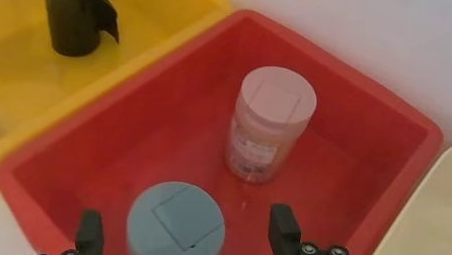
Input: Which is farther out, the pink jar seen at (x=270, y=126) or the blue-lidded jar seen at (x=175, y=234)?
(1) the blue-lidded jar (2) the pink jar
Output: 2
Input: How much jaw opening does the pink jar seen at (x=270, y=126) require?
(1) 4.6 cm (2) 8.4 cm
Output: 1
Input: How long is the pink jar seen at (x=270, y=126) in actual size?
(1) 27.1 cm (2) 15.4 cm (3) 47.7 cm (4) 8.7 cm
Output: 4
